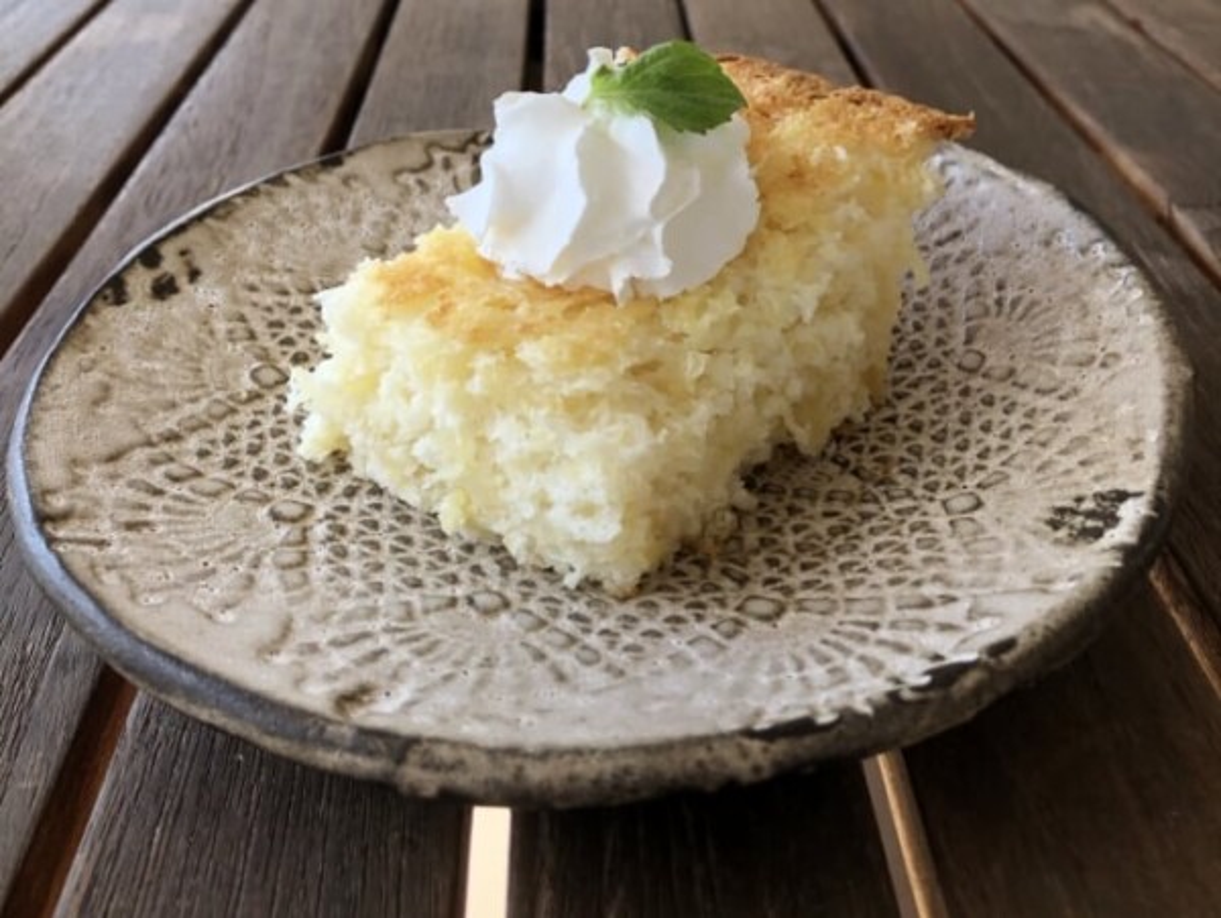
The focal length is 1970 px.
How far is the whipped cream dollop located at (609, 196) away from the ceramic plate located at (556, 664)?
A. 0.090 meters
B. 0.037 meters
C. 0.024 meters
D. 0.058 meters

A

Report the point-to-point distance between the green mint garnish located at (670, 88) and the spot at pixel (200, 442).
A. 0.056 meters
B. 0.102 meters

B

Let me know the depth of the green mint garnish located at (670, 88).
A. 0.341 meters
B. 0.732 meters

A

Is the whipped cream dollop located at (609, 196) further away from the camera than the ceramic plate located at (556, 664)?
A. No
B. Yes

B

